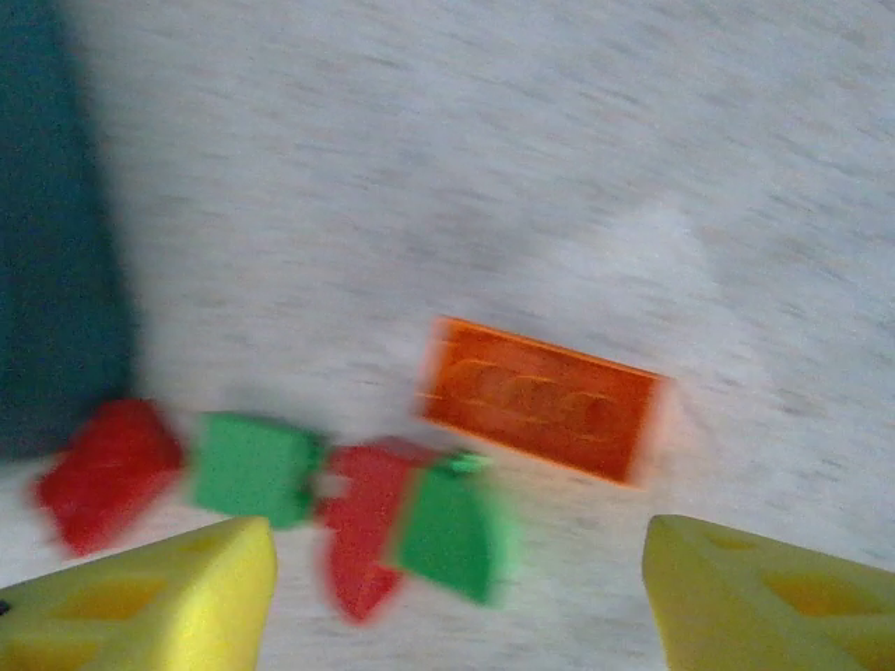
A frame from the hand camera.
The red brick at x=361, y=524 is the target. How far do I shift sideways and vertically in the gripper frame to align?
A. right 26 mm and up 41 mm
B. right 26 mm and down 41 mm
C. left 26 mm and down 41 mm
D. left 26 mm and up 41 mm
C. left 26 mm and down 41 mm
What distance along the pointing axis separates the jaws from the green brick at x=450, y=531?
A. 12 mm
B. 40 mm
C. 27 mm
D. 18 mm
B. 40 mm
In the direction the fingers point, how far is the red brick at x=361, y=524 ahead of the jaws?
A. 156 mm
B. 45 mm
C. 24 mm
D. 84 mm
B. 45 mm
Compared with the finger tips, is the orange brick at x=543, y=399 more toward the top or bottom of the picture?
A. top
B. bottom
A. top
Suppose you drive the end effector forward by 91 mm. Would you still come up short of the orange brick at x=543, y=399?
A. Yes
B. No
B. No
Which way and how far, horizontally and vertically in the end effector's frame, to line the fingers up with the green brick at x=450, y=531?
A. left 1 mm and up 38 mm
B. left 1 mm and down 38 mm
B. left 1 mm and down 38 mm
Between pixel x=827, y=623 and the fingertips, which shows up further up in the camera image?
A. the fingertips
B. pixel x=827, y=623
A. the fingertips
